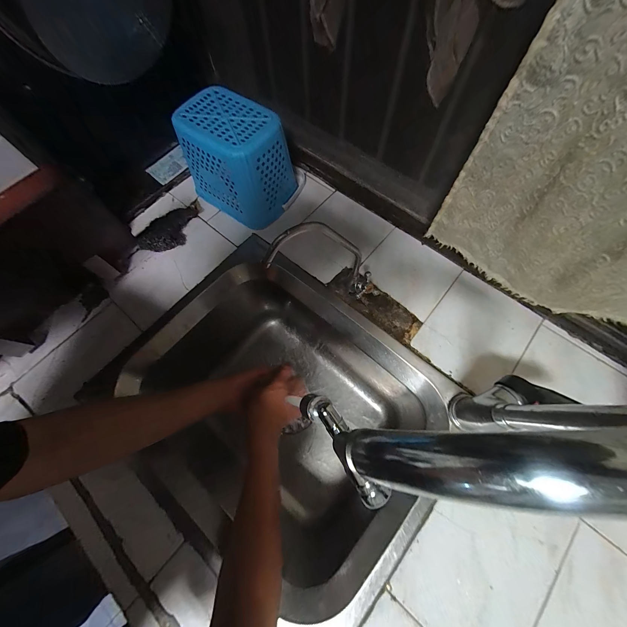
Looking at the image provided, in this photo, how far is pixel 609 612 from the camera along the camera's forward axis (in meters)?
0.315

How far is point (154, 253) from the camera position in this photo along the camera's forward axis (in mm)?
517

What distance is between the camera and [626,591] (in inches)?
12.66

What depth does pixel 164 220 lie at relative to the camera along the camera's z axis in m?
0.521

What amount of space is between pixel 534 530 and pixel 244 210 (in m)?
0.655

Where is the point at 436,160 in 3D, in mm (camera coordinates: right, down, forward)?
(222, -277, 489)

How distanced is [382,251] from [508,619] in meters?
0.523

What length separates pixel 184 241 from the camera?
0.520 m

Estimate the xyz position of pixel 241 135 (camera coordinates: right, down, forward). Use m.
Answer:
(-0.113, -0.280, 0.424)

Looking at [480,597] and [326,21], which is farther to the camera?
[326,21]

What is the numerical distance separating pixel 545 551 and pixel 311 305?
452 millimetres

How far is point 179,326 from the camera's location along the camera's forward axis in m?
0.468

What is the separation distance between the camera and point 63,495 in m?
0.378

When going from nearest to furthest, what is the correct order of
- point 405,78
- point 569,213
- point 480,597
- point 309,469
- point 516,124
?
1. point 516,124
2. point 569,213
3. point 480,597
4. point 405,78
5. point 309,469

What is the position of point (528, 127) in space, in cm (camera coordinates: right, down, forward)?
(20.4, -17.7, 25.5)

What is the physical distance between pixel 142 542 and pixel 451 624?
1.298ft

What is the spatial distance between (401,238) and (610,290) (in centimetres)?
29.7

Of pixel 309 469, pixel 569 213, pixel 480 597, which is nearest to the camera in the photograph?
pixel 569 213

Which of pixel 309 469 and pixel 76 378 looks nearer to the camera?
pixel 76 378

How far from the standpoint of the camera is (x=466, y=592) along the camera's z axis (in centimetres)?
32.5

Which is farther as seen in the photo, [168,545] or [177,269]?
[177,269]

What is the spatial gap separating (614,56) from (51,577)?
3.042 feet

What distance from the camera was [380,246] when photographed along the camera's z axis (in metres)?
0.514
